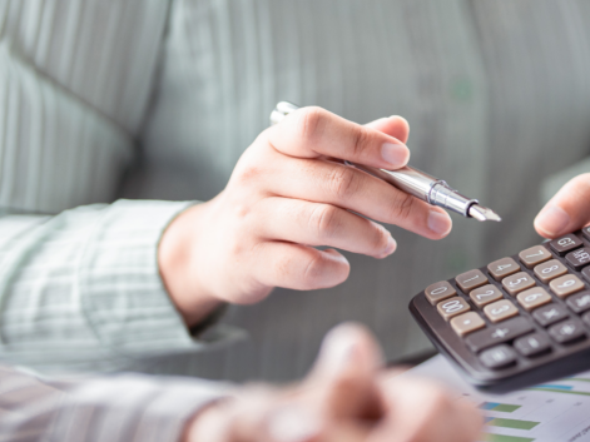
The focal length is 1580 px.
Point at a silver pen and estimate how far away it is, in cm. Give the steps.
Position in the image: (414, 180)
Edges: (272, 112), (495, 222)
Size in the image = sqrt((495 - 272)**2 + (222 - 112)**2) = 249 px
Physical size ~ 13.0 cm
Distance = focal length * physical size / size in the image = 1580 * 13.0 / 249 = 82.5 cm
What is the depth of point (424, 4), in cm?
112.3
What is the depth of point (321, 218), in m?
0.822
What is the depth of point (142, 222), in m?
0.940
